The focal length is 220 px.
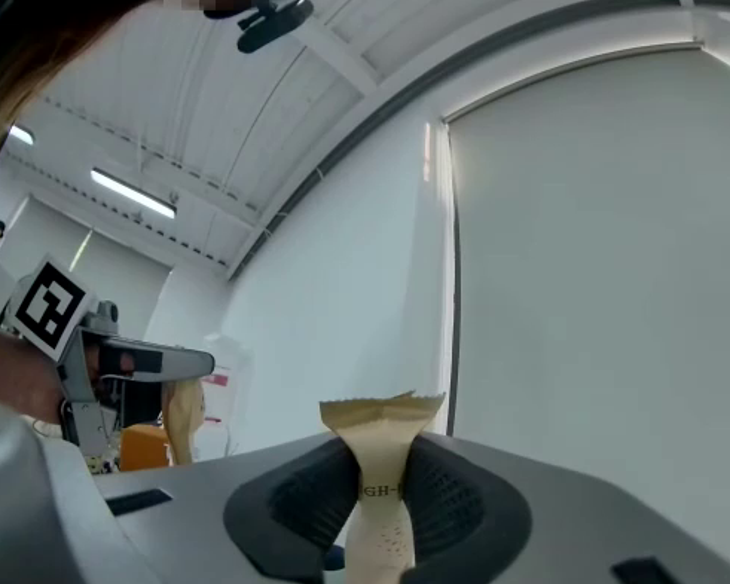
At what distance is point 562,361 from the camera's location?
0.331 metres

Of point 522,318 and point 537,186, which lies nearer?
point 522,318

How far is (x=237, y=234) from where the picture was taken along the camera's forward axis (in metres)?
3.072

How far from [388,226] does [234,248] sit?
355.0cm

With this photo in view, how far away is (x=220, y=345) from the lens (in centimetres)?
119.6

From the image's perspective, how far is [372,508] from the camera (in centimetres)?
8.2

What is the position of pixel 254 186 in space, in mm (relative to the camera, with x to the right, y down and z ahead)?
(-1220, -1188, 2302)

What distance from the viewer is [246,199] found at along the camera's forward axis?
2.489 metres

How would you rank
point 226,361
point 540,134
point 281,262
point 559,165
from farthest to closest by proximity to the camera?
1. point 281,262
2. point 226,361
3. point 540,134
4. point 559,165

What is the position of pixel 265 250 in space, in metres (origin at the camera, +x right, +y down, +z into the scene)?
(-1.128, -0.485, 2.458)

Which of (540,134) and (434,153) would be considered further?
(434,153)

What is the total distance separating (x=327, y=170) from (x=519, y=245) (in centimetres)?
178.7

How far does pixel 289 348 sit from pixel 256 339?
21.29 inches

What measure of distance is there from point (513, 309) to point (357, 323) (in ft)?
1.268

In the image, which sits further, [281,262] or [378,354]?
[281,262]

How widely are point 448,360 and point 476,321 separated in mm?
119

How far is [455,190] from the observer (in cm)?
80.7

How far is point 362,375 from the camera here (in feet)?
1.587

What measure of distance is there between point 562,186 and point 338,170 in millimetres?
1494

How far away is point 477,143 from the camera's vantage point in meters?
0.847

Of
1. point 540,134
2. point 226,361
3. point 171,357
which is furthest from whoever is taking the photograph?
point 226,361

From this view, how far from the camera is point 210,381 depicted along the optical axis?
1100 mm

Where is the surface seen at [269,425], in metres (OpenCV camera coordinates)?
(-0.364, 0.490, 0.720)
